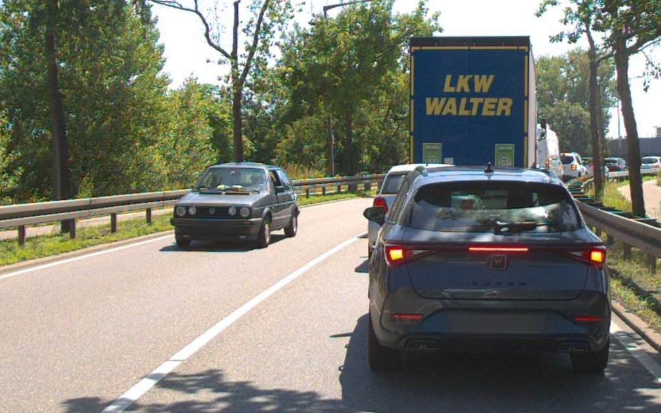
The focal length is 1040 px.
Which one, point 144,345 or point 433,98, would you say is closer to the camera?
point 144,345

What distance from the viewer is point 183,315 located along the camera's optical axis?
34.7 feet

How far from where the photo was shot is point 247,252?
1723cm

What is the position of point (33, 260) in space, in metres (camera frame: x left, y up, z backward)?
(4.25, -0.74, -15.24)

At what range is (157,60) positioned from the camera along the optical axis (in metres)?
35.7

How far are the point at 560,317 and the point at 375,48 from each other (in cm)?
3653

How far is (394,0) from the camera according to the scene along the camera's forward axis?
43.1m

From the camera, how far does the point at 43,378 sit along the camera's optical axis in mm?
7473

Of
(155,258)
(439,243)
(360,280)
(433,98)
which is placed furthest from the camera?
(433,98)

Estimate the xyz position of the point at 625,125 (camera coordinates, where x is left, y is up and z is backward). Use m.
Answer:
(-5.35, 1.39, -18.55)

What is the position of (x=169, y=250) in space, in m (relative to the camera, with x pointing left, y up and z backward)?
(2.69, -0.70, -17.59)

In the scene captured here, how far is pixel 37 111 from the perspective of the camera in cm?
3279

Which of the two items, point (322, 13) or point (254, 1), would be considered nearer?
point (254, 1)

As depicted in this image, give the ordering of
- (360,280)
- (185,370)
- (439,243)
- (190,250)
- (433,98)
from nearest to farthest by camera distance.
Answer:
1. (439,243)
2. (185,370)
3. (360,280)
4. (190,250)
5. (433,98)

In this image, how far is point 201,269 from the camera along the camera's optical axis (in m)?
14.7

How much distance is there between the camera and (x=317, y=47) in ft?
137

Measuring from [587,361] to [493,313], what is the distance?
3.87 feet

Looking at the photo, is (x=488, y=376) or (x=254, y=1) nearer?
(x=488, y=376)

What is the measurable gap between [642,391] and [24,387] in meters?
4.08

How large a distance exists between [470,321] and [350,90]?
36.4m

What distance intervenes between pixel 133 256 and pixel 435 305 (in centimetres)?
1070

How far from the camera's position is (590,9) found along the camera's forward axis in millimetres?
19444

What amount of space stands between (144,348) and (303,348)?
1282 millimetres
